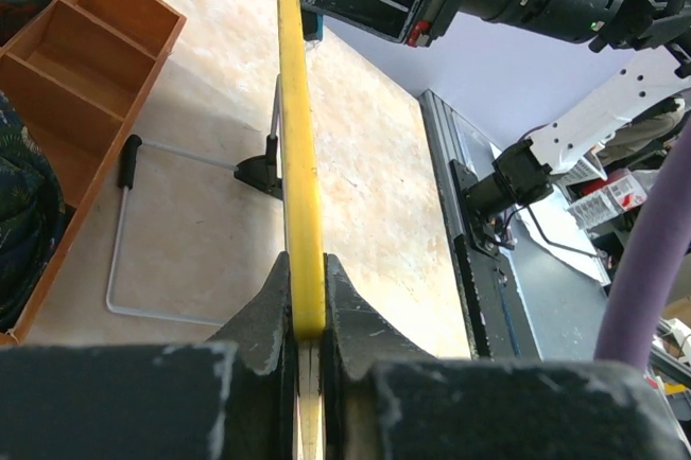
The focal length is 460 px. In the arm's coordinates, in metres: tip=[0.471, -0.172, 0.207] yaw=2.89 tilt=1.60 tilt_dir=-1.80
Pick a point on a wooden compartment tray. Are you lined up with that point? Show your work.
Wooden compartment tray: at (76, 67)
Spot straight below the gripper: (126, 421)
Offset right in the picture ≈ -0.119 m
Offset up in the picture ≈ 0.262 m
Picture right, in the arm's axes = (cos(yaw), sin(yaw)) = (cos(2.89), sin(2.89)) = (-0.969, 0.249)
Picture up, in the arm's axes = (-sin(yaw), cos(yaw)) = (-0.249, -0.969)
Move = offset right * picture right + offset up * picture up = -0.119 * (-0.969, 0.249) + 0.262 * (-0.249, -0.969) = (0.050, -0.284) m
New position = tip + move = (0.471, -0.172) + (0.050, -0.284) = (0.521, -0.456) m
Length of the move = sqrt(0.050^2 + (-0.284)^2) = 0.288 m
Lined up (within 0.02 m)? 0.288 >= 0.02, so no
